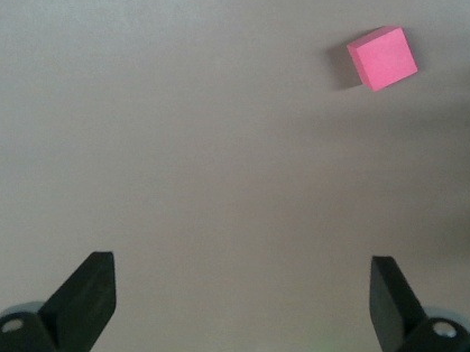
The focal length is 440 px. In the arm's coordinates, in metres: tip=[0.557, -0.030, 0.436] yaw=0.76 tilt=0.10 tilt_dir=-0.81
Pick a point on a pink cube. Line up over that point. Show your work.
Pink cube: at (380, 54)
Going straight down, the gripper lands at: (262, 101)
Gap right in the picture ≈ 0.145 m
Gap up in the picture ≈ 0.064 m
Picture right, in the arm's axes = (cos(yaw), sin(yaw)) = (cos(0.76), sin(0.76)) = (0.725, 0.689)
Picture up, in the arm's axes = (-sin(yaw), cos(yaw)) = (-0.689, 0.725)
Move = gap right × picture right + gap up × picture up = 0.145 × (0.725, 0.689) + 0.064 × (-0.689, 0.725) = (0.061, 0.146) m
Goal = tip + move = (0.557, -0.030) + (0.061, 0.146) = (0.618, 0.116) m
Length of the move = √(0.061² + 0.146²) = 0.158 m
Lined up before the move (within 0.02 m)? 0.158 ≥ 0.02, so no
